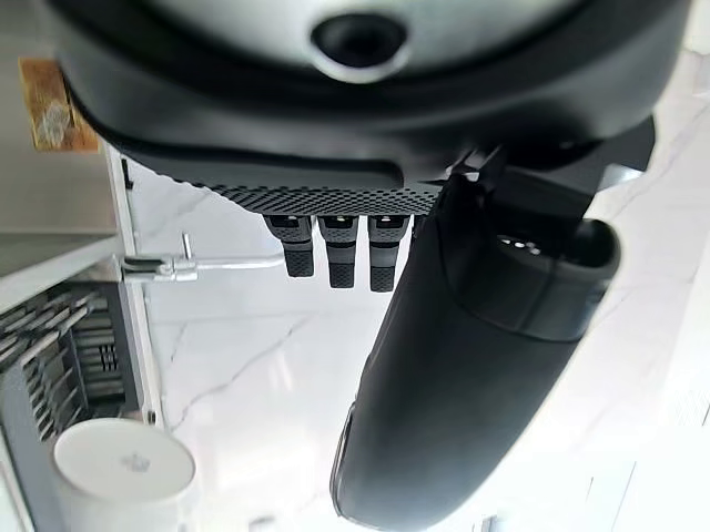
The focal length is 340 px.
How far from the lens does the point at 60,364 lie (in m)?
0.396

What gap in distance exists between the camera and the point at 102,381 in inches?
18.08

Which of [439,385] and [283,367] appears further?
[283,367]

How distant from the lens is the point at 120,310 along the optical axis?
46.6 cm

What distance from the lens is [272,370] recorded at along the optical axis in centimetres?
75.8

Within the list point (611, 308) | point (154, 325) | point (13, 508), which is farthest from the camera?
point (611, 308)

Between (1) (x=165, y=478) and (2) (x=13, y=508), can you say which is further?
(1) (x=165, y=478)

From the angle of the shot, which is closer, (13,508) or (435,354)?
(435,354)

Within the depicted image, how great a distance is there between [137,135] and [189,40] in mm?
22

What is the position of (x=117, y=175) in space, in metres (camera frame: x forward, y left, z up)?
(0.488, 0.371, 0.152)

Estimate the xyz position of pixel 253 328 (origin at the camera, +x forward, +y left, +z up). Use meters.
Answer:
(0.716, 0.252, -0.103)

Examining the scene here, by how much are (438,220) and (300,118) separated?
31 millimetres

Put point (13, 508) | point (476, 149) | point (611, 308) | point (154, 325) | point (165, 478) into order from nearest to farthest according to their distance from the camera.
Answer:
1. point (476, 149)
2. point (13, 508)
3. point (165, 478)
4. point (154, 325)
5. point (611, 308)

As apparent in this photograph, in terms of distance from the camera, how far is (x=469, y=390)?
71 millimetres

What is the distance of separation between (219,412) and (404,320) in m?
0.791

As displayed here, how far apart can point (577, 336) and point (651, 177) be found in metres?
1.117

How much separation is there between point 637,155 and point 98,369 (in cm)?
59.2

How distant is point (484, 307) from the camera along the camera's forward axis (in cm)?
6.2

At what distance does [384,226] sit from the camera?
0.144 m

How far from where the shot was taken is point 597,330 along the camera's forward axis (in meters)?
1.010

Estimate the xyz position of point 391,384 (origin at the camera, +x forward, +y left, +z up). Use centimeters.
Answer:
(7.7, -0.4, -2.4)

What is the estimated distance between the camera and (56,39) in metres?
0.049

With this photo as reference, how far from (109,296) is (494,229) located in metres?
0.552
